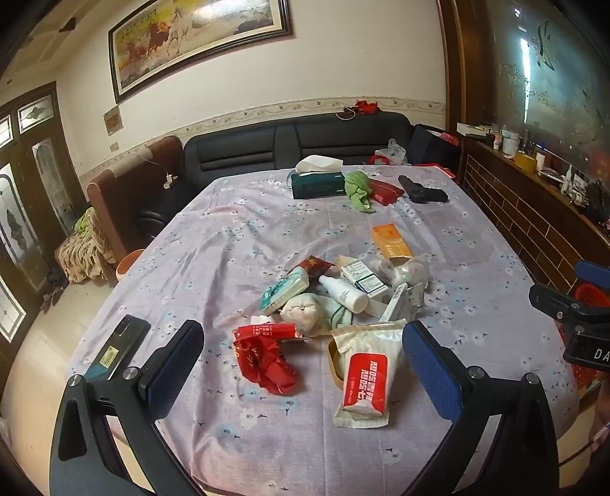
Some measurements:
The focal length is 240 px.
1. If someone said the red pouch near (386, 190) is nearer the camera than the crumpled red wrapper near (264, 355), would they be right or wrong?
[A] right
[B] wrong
B
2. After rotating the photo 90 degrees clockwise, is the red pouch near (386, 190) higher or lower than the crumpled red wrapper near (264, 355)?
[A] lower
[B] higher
A
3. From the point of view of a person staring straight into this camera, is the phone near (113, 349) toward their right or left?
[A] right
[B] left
A
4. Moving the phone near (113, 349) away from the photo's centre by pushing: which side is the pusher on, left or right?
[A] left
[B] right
B
